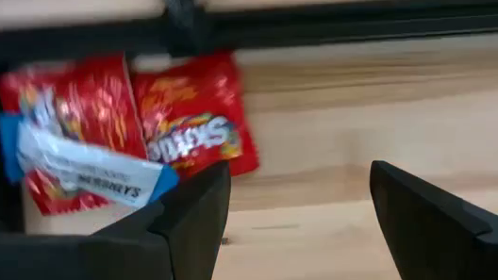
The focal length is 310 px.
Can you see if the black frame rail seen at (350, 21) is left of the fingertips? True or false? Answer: false
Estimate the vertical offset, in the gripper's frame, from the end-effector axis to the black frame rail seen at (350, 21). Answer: 51 millimetres up in the tool frame.
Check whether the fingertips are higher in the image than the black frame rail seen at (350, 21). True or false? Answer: False.
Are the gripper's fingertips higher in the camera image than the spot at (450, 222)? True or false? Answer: True.
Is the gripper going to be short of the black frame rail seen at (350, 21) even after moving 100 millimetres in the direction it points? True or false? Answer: false
